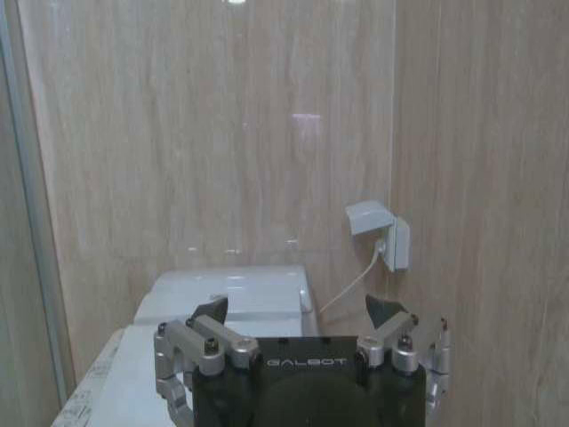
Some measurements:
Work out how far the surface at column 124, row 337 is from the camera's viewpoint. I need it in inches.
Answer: 23.5 in
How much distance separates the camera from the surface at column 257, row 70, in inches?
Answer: 32.7 in
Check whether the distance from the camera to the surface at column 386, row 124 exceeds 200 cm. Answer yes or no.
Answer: no
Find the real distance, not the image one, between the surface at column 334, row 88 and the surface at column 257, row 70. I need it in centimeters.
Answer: 22.8 cm
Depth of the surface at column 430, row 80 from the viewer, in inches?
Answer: 25.1 in
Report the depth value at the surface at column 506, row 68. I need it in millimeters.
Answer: 422 mm
